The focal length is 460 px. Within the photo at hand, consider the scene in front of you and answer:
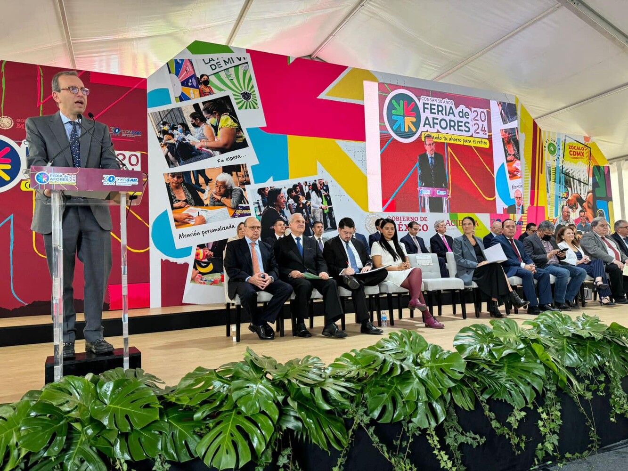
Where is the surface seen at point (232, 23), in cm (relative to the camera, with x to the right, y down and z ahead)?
(-112, -294, 639)

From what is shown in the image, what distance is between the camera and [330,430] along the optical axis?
1.37m

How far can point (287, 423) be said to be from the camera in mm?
1334

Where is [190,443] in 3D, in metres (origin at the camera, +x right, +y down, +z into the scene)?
(-0.33, 0.56, 1.24)

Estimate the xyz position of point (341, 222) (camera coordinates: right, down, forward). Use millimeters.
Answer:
(278, -129, 4609)

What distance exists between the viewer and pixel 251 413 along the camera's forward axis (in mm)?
1279

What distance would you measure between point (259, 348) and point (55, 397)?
7.68 ft

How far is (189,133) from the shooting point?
573 centimetres

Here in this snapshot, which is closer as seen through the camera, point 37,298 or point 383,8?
point 37,298

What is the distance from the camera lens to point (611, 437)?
1.90m

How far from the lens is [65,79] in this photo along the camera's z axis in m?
2.12

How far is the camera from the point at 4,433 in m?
1.12

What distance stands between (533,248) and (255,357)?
17.2ft

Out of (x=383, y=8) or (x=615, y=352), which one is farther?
(x=383, y=8)

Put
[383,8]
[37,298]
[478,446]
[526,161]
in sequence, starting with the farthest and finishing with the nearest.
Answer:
[526,161] > [383,8] > [37,298] > [478,446]

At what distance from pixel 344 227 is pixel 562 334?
275 cm

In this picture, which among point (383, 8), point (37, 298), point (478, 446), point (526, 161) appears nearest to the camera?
point (478, 446)

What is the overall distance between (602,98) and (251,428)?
9.82 meters

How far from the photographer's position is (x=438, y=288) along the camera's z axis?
15.8 feet

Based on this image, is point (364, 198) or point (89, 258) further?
point (364, 198)

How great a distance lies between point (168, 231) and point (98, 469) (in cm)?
469

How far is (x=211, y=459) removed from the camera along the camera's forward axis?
1211 mm

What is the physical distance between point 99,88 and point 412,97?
449 cm
